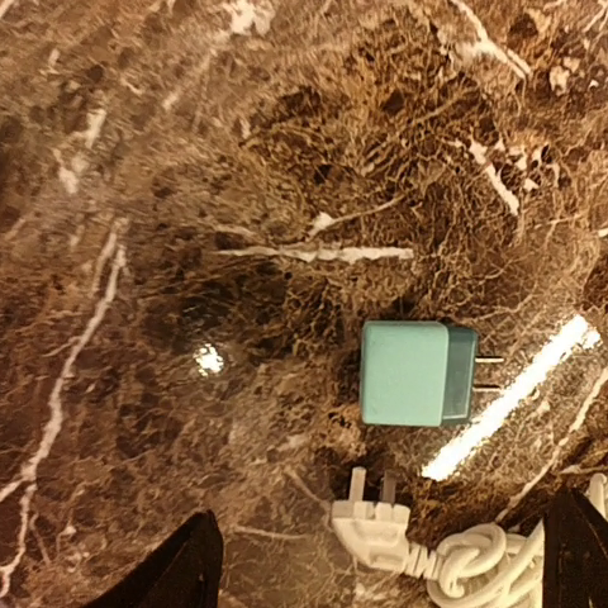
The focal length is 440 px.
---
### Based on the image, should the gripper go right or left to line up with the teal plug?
Right

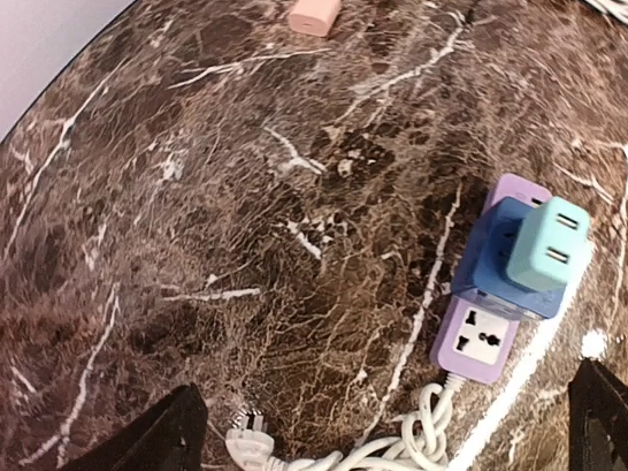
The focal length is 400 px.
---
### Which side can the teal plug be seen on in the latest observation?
Right

